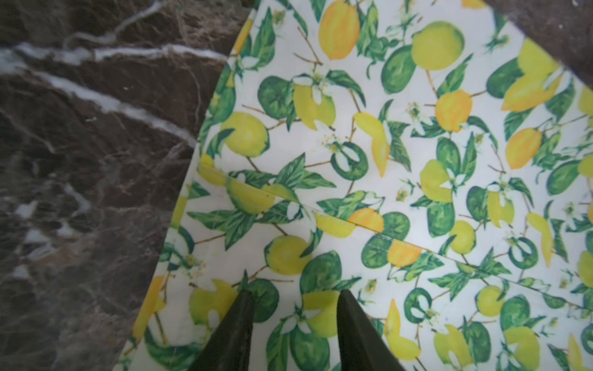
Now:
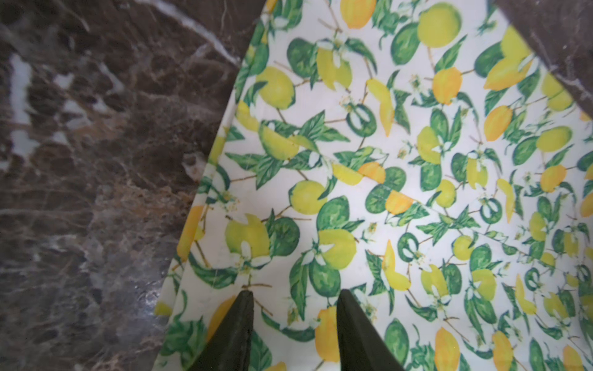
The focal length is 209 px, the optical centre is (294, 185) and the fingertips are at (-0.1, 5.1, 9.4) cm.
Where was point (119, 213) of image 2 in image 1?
[86, 347]
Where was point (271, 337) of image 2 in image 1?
out of view
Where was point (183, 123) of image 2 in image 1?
[156, 233]
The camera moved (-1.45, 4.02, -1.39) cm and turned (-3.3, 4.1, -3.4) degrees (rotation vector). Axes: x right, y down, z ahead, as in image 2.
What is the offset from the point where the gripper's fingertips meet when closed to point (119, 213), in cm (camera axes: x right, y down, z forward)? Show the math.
In image 1: (86, 347)
Lens distortion: small
Corrected for the turn = (86, 347) rotated by (3.3, -4.1, 3.4) degrees = (54, 327)
Parallax in y = 327 − 213 = 114 px
Pixels from centre = 327 − 185 = 142 px
Depth = (focal length × move down − pixels from centre × move ahead) / parallax = (209 × 4.02 − 142 × (-1.39)) / 114 = (840.18 − (-197.38)) / 114 = 1037.56 / 114 = 9.1 cm
Right of the camera = (x − centre x) × depth / focal length = (119 − 294) × 9.1 / 209 = -7.6 cm
Down from the camera = (y − centre y) × depth / focal length = (213 − 185) × 9.1 / 209 = 1.2 cm
Offset = (right, down, depth) − fingertips = (-7.6, 1.2, 9.1) − (-0.1, 5.1, 9.4) = (-7.5, -3.9, -0.3) cm
If I closed now, would that point be between the fingertips? no
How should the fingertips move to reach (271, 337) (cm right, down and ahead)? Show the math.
In image 1: out of view, so can't triangulate
Depth by eye ≈ 11.0 cm
Right of the camera ≈ -1.2 cm
Down from the camera ≈ 7.5 cm
Offset = (right, down, depth) − fingertips = (-1.2, 7.5, 11.0) − (-0.1, 5.1, 9.4) = (-1.1, 2.4, 1.6) cm
If I closed now, would that point be between the fingertips? no
